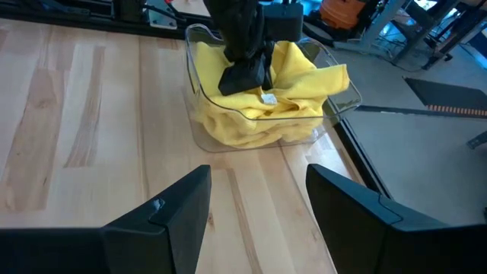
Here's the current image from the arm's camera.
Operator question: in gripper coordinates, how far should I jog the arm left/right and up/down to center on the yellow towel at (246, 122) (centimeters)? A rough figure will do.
Left by 1 cm / down by 4 cm.

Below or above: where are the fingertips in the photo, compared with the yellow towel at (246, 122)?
Below.

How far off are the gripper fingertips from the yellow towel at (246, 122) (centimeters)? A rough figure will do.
21 cm.

